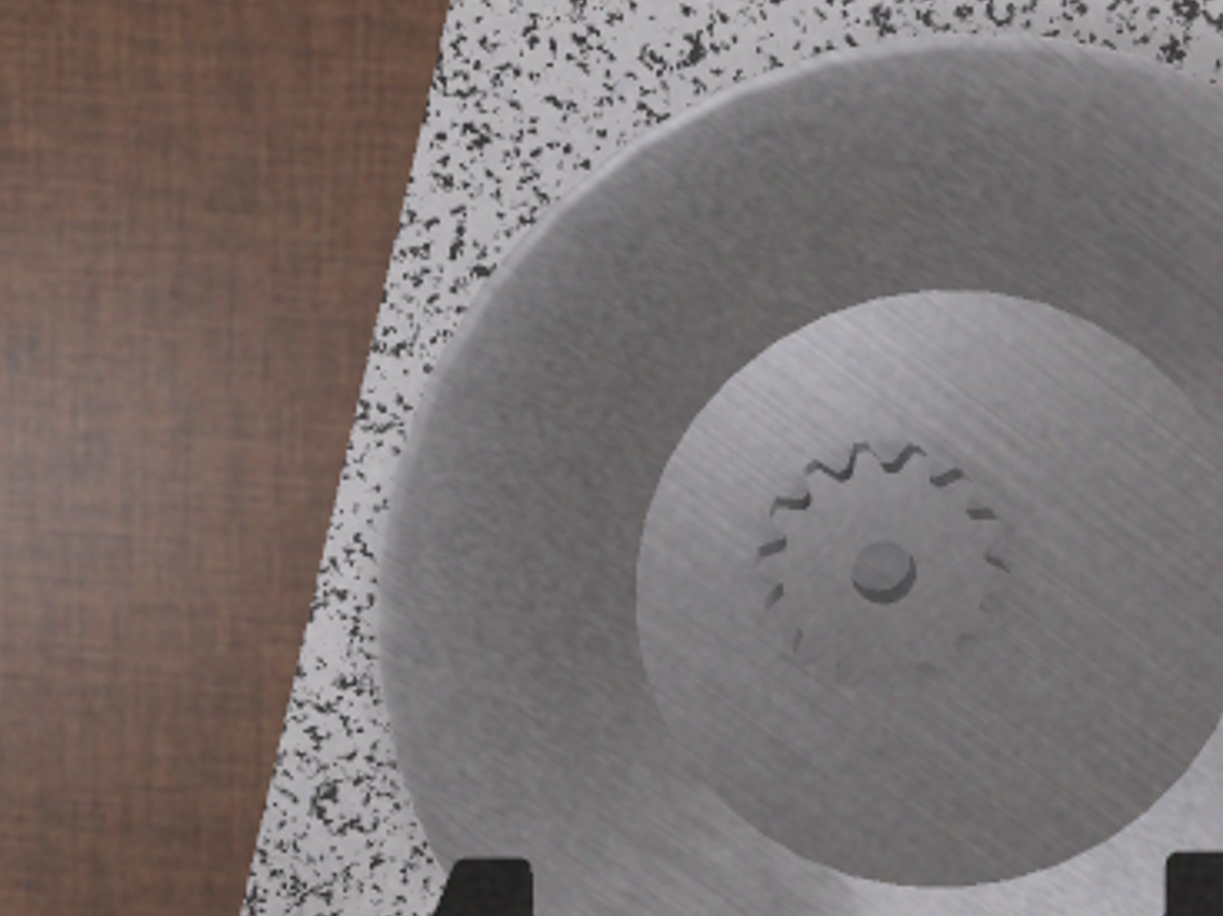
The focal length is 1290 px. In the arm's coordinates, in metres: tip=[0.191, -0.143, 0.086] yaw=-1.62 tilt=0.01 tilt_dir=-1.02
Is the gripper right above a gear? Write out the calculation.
Gear: pixel (904, 607)
Where the gripper would land: (797, 586)
Error right in the picture ≈ 0.019 m
Error up in the picture ≈ -0.004 m
Picture right, in the arm's axes = (cos(yaw), sin(yaw)) = (cos(-1.62), sin(-1.62)) = (-0.049, -0.999)
Picture up, in the arm's axes = (-sin(yaw), cos(yaw)) = (0.999, -0.049)
Move = error right × picture right + error up × picture up = 0.019 × (-0.049, -0.999) + (-0.004) × (0.999, -0.049) = (-0.005, -0.019) m
New position = tip + move = (0.191, -0.143) + (-0.005, -0.019) = (0.186, -0.162) m
Length of the move = √((-0.005)² + (-0.019)²) = 0.01965 m
Lined up (within 0.02 m)? 0.01965 < 0.02, so yes
